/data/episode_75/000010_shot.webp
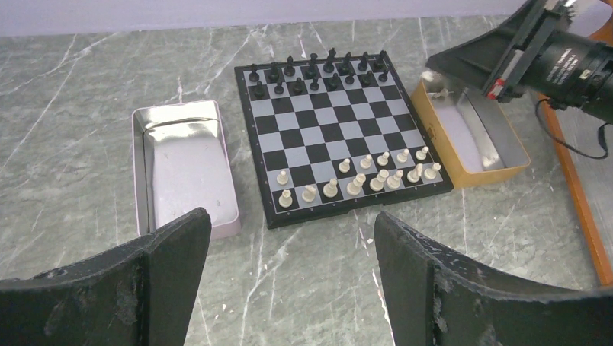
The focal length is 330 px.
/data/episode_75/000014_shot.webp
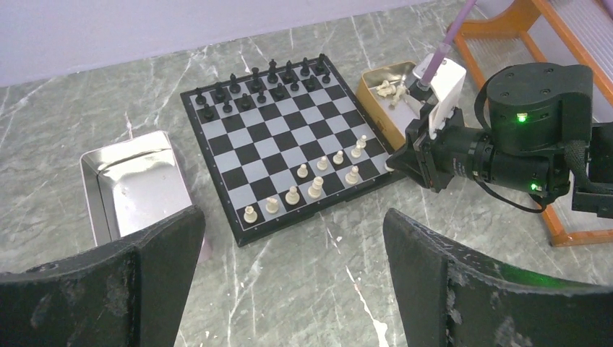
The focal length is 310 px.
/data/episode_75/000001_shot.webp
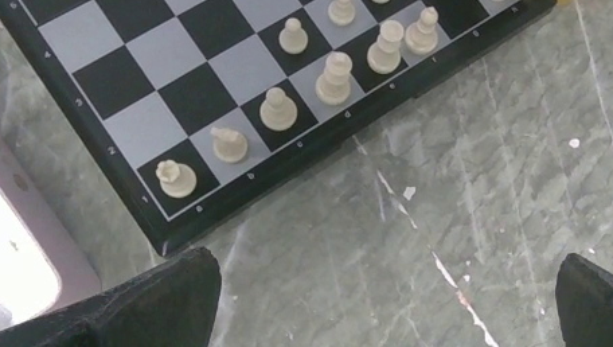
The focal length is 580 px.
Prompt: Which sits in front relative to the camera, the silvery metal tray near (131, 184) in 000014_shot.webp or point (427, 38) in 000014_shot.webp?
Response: That would be the silvery metal tray near (131, 184) in 000014_shot.webp.

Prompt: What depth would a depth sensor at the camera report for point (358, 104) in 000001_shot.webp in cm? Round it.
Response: Somewhere near 33 cm.

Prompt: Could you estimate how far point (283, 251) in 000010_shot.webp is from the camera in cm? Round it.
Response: That's 43 cm.

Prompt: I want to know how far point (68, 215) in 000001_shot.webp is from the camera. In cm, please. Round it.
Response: 34 cm from the camera.

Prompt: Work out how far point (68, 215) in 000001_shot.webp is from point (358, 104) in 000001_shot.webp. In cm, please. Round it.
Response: About 17 cm.

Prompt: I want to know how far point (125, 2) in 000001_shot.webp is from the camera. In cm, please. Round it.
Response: Close to 35 cm.

